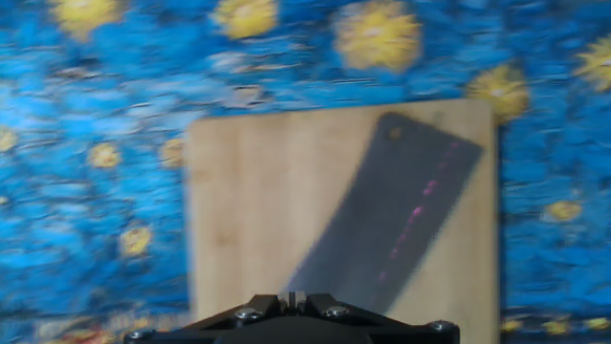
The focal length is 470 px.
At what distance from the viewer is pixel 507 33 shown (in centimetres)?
37.2

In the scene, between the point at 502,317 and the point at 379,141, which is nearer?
the point at 379,141

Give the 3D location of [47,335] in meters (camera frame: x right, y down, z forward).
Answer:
(-0.209, 0.132, 0.385)

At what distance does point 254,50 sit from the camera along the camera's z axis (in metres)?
0.37

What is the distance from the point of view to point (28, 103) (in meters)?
0.37

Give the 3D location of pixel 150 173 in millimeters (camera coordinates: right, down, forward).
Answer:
(-123, 1, 375)

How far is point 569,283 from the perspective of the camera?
0.39m

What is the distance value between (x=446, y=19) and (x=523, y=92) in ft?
0.27

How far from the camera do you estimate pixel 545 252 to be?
0.39m

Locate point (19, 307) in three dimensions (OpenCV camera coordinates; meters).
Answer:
(-0.231, 0.110, 0.383)

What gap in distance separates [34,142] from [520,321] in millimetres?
416

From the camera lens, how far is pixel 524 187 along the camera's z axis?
38.2cm

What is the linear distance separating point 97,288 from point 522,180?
351mm

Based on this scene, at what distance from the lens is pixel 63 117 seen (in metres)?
0.37

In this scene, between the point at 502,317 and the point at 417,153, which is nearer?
the point at 417,153

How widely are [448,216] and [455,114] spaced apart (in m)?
0.08

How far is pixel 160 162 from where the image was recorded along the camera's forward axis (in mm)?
375

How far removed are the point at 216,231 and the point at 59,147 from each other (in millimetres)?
140

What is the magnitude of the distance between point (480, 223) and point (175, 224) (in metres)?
0.24

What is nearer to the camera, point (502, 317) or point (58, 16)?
point (58, 16)

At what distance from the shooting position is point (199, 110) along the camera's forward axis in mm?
372
